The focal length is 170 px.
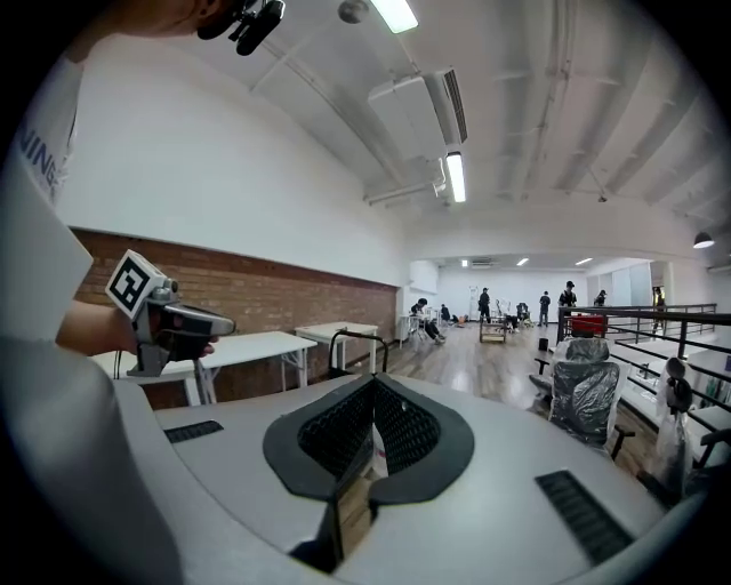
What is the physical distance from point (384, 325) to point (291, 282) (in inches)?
92.58

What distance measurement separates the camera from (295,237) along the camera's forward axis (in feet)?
5.207

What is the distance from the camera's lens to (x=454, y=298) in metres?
6.014

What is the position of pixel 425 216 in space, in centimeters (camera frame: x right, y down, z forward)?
(131.8, -189.9, 401.4)

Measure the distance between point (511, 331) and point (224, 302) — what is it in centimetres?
698.2

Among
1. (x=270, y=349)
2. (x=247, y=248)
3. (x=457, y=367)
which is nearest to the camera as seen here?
(x=270, y=349)

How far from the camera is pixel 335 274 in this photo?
2315 mm

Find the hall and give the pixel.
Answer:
[568,301]

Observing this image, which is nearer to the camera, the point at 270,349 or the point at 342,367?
the point at 270,349

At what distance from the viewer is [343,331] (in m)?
1.349

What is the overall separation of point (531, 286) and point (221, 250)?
25.725 feet

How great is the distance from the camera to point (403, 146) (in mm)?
1515

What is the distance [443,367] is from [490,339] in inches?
91.70

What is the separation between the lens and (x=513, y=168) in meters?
2.119

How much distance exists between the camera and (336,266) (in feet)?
7.014

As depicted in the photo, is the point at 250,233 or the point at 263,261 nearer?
the point at 250,233

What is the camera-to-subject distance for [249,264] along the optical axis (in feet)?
4.332

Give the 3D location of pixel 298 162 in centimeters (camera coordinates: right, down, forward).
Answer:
(-80.1, -139.5, 151.2)
